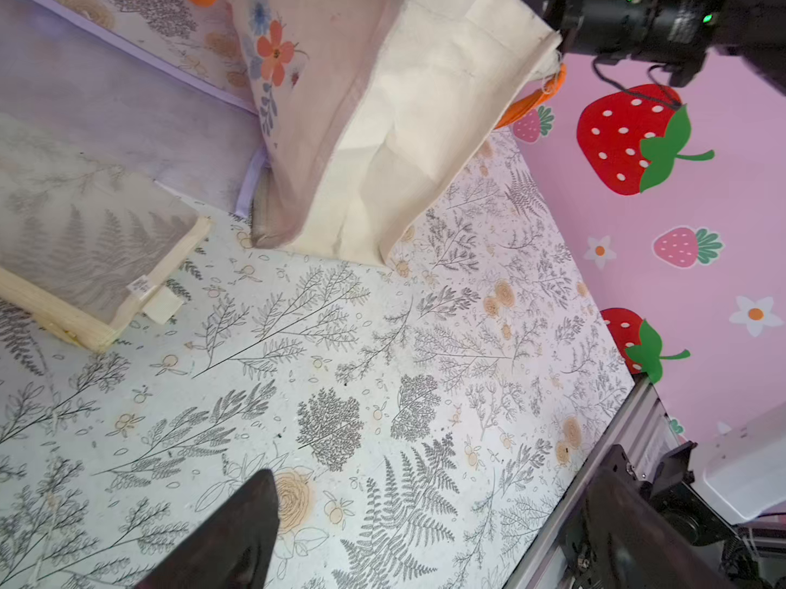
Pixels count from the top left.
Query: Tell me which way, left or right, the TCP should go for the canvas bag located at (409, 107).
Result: From what I can see, left.
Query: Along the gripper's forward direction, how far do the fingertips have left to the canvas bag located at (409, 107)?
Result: 0.216 meters along the approach axis.
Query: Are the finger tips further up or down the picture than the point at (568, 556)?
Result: In the picture, the finger tips appear further up.
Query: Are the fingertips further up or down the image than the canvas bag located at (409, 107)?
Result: In the image, the fingertips appear further down.
